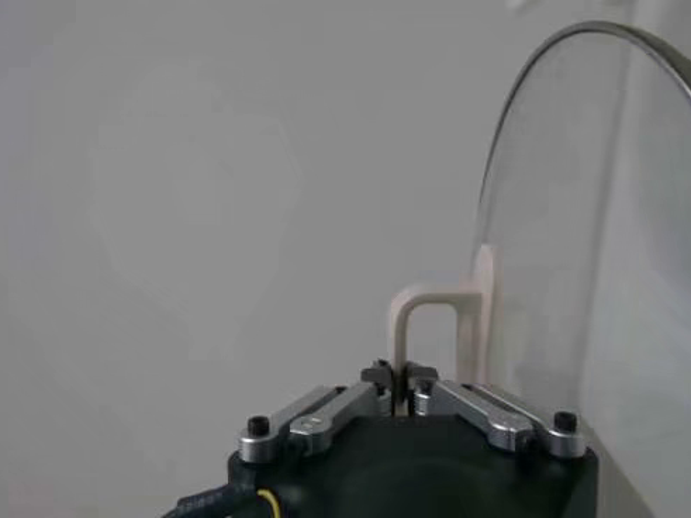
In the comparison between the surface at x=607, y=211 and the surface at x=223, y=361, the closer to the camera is the surface at x=607, y=211.
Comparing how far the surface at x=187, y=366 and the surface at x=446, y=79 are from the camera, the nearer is the surface at x=446, y=79.
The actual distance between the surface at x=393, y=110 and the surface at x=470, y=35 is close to 11.7 cm.
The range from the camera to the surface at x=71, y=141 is 56.0 cm.
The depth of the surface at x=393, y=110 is 53.0 cm.
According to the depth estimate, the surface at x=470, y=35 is 50.5 cm from the camera.
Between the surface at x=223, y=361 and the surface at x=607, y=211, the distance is 50.6 cm.
